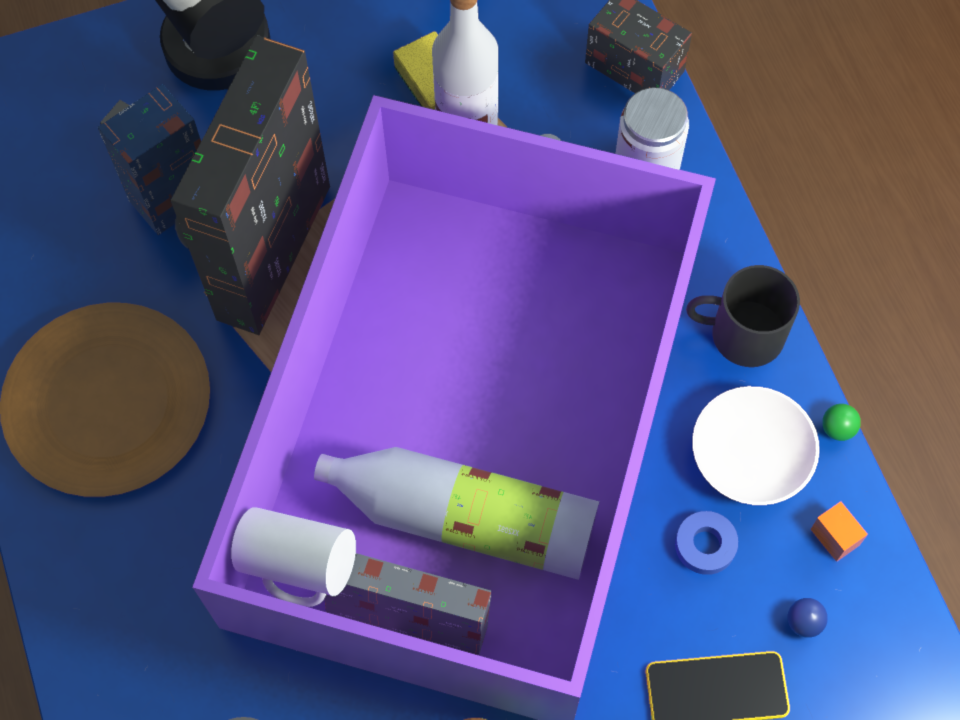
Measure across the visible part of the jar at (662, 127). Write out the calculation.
Real span: about 7.9 cm
Edge pixels: (621, 117), (686, 133)
Span in the image = sqrt((686 - 621)^2 + (133 - 117)^2) = 67 px
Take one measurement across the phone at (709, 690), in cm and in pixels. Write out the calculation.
Real span: about 14.8 cm
Edge pixels: (649, 696), (785, 683)
Span in the image = sqrt((785 - 649)^2 + (696 - 683)^2) = 137 px
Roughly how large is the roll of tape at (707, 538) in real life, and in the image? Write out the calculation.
Real span: about 7.0 cm
Edge pixels: (692, 570), (720, 515)
Span in the image = sqrt((720 - 692)^2 + (570 - 515)^2) = 62 px
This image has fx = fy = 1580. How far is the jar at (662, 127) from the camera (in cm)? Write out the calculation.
Depth = focal length * real span / span in the image = 1580 * 7.9 / 67 = 186.3 cm
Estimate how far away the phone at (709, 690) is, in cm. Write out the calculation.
Depth = focal length * real span / span in the image = 1580 * 14.8 / 137 = 170.7 cm
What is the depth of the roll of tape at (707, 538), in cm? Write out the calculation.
Depth = focal length * real span / span in the image = 1580 * 7.0 / 62 = 178.4 cm
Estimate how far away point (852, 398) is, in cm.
263.6
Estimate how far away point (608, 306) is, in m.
1.884
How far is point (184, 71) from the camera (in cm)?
198.5
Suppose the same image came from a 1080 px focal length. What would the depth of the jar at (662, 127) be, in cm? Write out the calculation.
Depth = focal length * real span / span in the image = 1080 * 7.9 / 67 = 127.3 cm
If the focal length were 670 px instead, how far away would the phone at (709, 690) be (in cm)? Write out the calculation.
Depth = focal length * real span / span in the image = 670 * 14.8 / 137 = 72.4 cm
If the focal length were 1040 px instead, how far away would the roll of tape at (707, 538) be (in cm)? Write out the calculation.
Depth = focal length * real span / span in the image = 1040 * 7.0 / 62 = 117.4 cm
